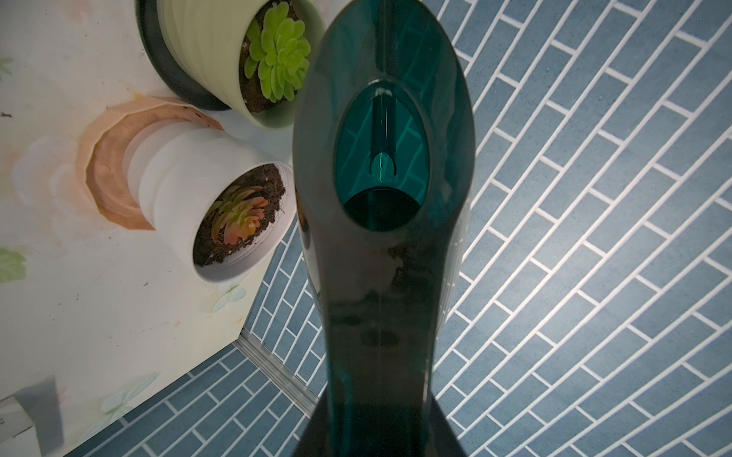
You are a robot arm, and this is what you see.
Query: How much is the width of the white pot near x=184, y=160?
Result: 0.104 m.
